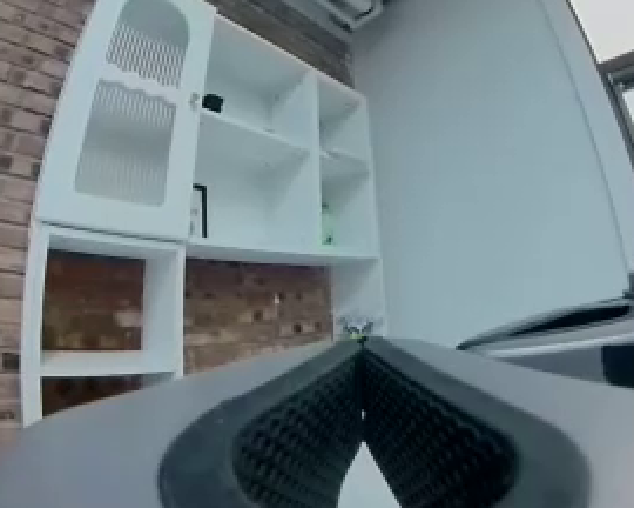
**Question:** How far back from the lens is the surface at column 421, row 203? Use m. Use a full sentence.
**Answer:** The depth of the surface at column 421, row 203 is 1.434m.

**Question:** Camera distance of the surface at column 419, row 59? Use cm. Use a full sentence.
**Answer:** The depth of the surface at column 419, row 59 is 146.3cm.

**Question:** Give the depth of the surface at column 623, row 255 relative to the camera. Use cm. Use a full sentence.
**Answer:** The estimated depth of the surface at column 623, row 255 from the camera is 89.9cm.

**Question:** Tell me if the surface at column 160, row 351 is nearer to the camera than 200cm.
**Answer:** Yes

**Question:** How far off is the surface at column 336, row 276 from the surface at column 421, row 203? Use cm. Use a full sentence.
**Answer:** The straight-line distance between the surface at column 421, row 203 and the surface at column 336, row 276 is 46.9cm.

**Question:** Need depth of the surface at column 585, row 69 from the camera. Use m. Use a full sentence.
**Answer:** The depth of the surface at column 585, row 69 is 0.945m.

